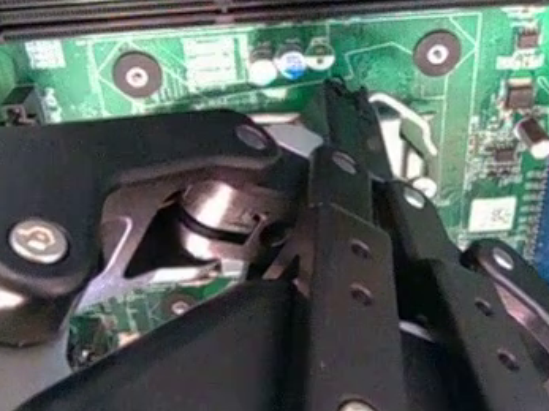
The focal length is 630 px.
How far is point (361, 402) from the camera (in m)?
0.067
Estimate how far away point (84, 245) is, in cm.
7.5
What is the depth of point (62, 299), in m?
0.070
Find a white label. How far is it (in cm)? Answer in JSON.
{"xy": [492, 215], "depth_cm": 18.6}
